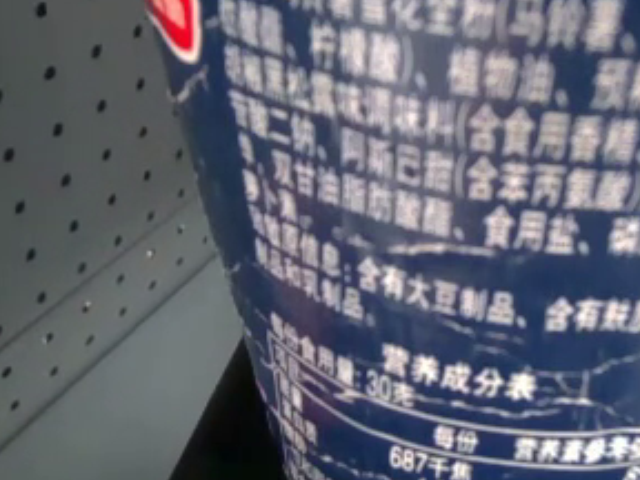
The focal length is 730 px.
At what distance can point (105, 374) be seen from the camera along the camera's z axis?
0.377 meters

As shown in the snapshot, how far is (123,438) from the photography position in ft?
1.155

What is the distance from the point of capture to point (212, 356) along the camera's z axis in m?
0.399

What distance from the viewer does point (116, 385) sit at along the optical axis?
37.4cm
